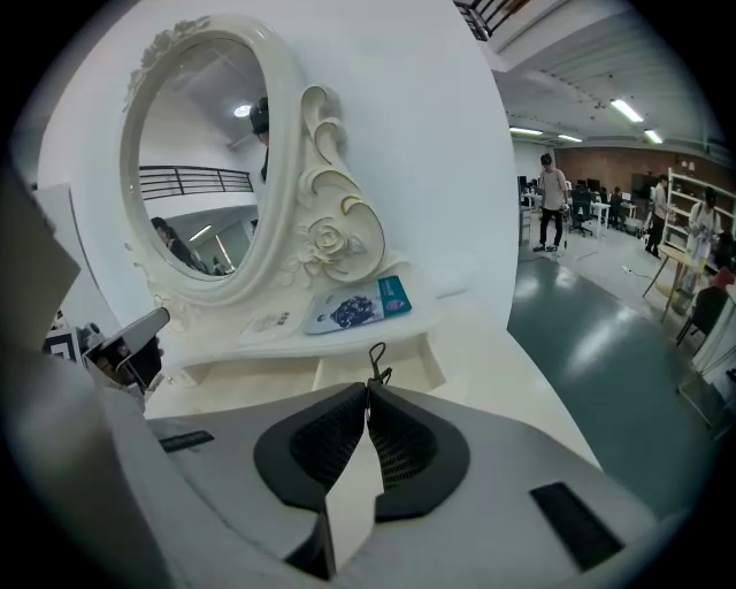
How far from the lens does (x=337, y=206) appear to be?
23.9cm

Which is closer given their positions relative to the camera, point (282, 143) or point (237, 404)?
point (282, 143)

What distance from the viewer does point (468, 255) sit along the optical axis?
0.328 metres

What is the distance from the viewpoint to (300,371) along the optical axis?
11.37 inches

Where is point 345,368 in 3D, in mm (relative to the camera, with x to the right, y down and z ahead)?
(-35, 115, 252)

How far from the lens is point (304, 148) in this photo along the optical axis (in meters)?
0.192

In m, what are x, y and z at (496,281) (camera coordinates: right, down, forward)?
(0.309, -0.030, 0.363)

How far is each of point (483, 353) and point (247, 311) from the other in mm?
444

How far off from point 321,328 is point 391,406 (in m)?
0.163

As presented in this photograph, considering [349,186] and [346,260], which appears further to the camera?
[346,260]

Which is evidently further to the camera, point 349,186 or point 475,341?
point 475,341

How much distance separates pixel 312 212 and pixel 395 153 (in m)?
0.162

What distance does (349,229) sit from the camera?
256 mm

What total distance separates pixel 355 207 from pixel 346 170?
56 mm

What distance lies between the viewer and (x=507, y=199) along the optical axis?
0.279 m

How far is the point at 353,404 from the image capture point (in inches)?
3.45

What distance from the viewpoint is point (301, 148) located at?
0.190m
